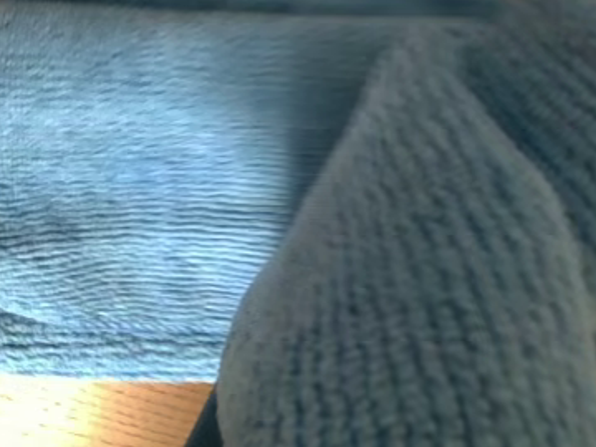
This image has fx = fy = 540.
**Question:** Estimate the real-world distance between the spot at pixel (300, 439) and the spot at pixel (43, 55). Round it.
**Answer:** 4 inches

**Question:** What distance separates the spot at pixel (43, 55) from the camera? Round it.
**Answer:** 5 inches

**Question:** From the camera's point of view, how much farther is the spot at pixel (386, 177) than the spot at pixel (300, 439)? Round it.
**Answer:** 1 inch

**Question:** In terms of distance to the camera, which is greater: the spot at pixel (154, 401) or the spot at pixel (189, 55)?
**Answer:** the spot at pixel (154, 401)

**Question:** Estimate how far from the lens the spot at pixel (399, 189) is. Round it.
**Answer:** 3 inches

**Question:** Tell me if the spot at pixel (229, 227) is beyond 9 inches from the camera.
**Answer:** nope

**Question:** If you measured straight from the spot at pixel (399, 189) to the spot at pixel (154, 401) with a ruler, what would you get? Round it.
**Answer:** 5 inches

